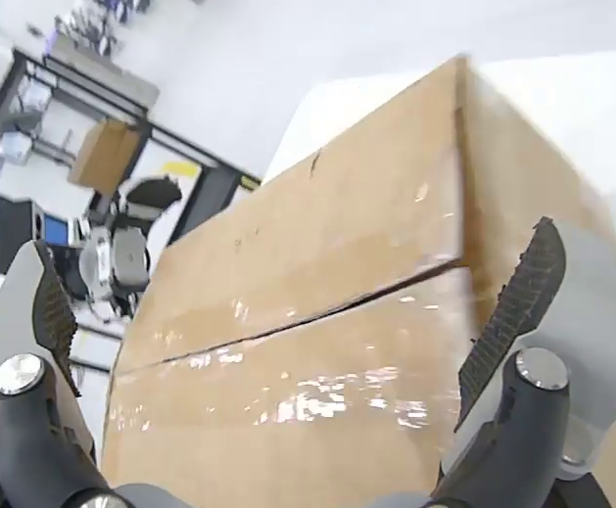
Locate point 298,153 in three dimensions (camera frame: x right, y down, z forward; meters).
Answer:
(-0.024, -0.130, 0.627)

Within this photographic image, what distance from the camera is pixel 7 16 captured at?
4617 mm

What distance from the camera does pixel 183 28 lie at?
4489 mm

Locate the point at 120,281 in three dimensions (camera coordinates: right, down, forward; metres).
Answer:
(-0.188, 0.030, 0.452)

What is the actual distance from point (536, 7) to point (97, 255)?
4.264 ft

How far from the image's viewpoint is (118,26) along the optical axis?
14.819 ft

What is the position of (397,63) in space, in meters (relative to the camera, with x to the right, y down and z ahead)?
(0.291, -0.663, 1.630)

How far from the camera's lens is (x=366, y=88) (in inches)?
22.23

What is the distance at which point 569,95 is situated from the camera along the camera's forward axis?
34.8 cm

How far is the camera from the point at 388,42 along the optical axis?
171.6cm

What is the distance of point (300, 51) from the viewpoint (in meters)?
2.30

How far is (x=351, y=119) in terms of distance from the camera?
0.56 m

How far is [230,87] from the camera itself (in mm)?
2916
